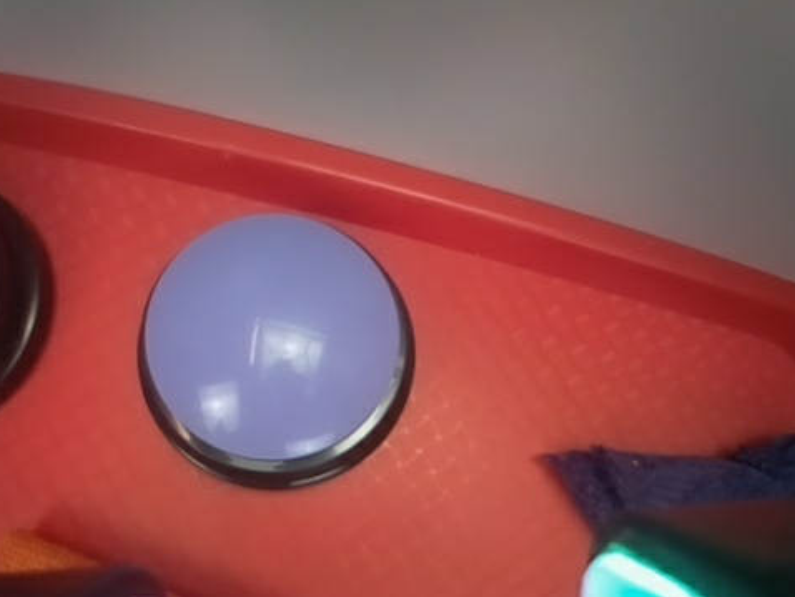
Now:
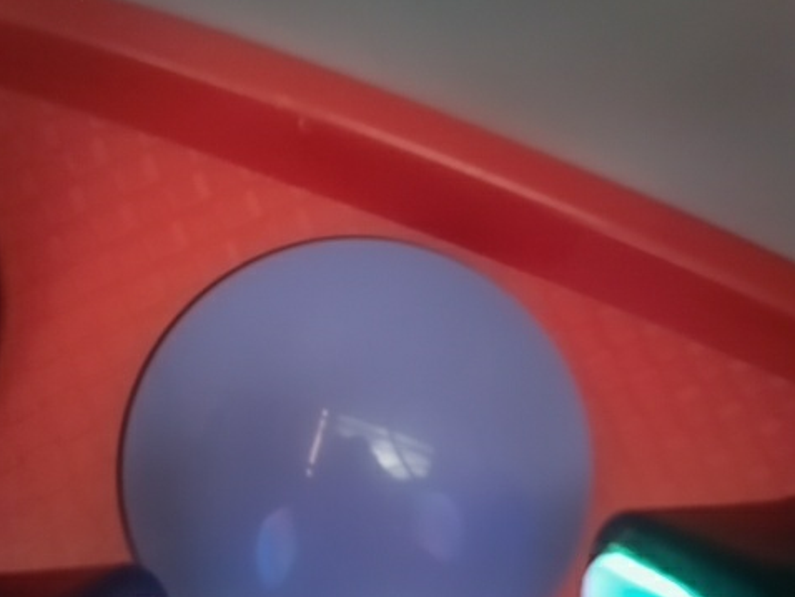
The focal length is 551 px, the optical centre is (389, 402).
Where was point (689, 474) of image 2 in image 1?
[498, 345]
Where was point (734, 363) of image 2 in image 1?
[523, 273]
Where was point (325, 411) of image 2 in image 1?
[248, 303]
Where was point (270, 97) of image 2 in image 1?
[206, 142]
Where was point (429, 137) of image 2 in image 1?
[303, 154]
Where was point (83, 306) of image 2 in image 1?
[106, 279]
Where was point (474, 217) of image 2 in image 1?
[339, 199]
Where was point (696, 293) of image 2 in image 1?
[483, 230]
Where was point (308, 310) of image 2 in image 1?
[235, 253]
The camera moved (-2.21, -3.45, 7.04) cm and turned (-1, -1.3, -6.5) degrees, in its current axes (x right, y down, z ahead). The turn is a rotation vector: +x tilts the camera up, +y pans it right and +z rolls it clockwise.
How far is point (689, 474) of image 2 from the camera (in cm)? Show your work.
In image 1: (498, 345)
Lens distortion: small
Without the rotation = (498, 345) rotated by (1, 1.3, 6.5) degrees = (518, 348)
Disparity in x = 518 − 689 = -171 px
Pixels from centre = 518 − 389 = 129 px
Depth = (focal length × move right − pixels from centre × move ahead) / disparity = (551 × (-2.21) − 129 × 7.04) / (-171) = (-1217.71 − 908.16) / (-171) = -2125.87 / (-171) = 12.4 cm
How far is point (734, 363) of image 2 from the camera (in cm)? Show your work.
In image 1: (523, 273)
Lens distortion: too large to triangulate
Estimated depth ≈ 12.4 cm
